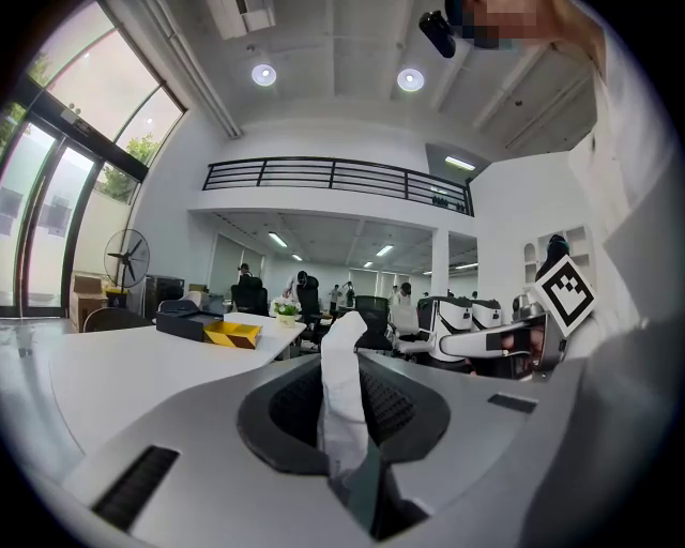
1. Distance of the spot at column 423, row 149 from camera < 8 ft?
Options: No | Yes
No
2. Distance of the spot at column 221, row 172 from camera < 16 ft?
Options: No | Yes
Yes
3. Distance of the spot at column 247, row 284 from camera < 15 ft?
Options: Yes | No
Yes
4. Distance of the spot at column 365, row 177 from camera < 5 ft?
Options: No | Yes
No
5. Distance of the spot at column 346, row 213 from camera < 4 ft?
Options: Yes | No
No
